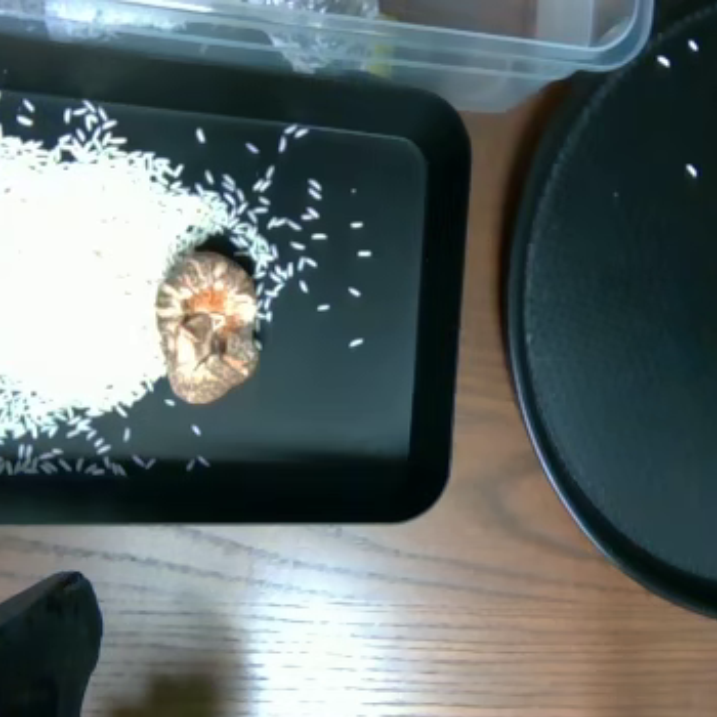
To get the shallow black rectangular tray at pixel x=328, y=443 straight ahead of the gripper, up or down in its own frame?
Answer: It's down.
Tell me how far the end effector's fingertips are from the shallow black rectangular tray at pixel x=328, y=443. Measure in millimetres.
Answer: It measures 232 millimetres.
